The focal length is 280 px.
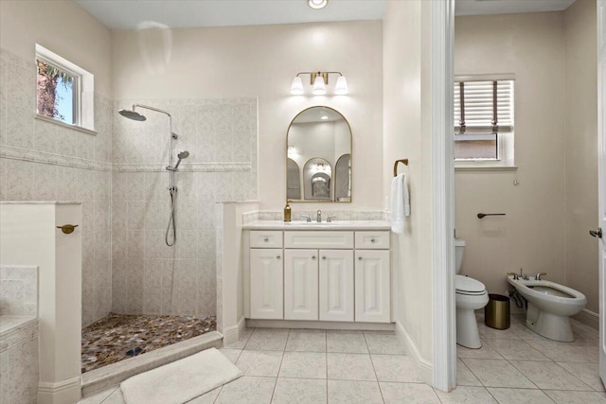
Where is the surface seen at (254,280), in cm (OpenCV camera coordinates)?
(-41, 67, 237)

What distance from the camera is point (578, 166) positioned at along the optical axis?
2461 millimetres

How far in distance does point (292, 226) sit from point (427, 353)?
1.29 meters

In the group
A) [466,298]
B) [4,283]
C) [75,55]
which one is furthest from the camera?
[75,55]

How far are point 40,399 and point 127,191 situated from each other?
1824 mm

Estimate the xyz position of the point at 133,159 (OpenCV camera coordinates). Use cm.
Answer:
(-172, -43, 283)

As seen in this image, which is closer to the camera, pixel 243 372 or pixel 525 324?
pixel 243 372

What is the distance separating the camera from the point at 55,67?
2383 millimetres

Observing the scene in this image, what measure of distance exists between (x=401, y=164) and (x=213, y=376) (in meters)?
1.97

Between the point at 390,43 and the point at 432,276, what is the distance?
2050 mm

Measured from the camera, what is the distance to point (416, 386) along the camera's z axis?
165 cm

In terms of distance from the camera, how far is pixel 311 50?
9.30 feet

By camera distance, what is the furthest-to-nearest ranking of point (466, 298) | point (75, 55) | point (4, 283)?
point (75, 55), point (466, 298), point (4, 283)

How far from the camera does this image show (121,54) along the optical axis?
9.43 ft

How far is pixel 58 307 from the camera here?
58.2 inches

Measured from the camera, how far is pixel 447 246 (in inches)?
62.2

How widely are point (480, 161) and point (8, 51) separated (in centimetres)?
392

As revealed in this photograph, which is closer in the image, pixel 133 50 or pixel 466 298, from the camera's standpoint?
pixel 466 298

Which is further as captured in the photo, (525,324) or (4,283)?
(525,324)

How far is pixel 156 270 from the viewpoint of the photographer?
280 centimetres

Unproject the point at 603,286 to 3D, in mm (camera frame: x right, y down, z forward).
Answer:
(1704, 478, 1582)

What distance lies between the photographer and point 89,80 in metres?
2.63

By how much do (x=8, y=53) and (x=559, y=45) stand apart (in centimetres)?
446
